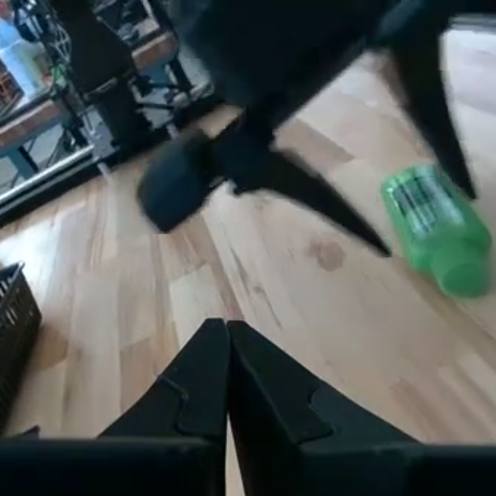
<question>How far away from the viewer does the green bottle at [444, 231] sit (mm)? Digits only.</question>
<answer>235</answer>
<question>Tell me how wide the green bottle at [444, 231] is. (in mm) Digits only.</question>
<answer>40</answer>
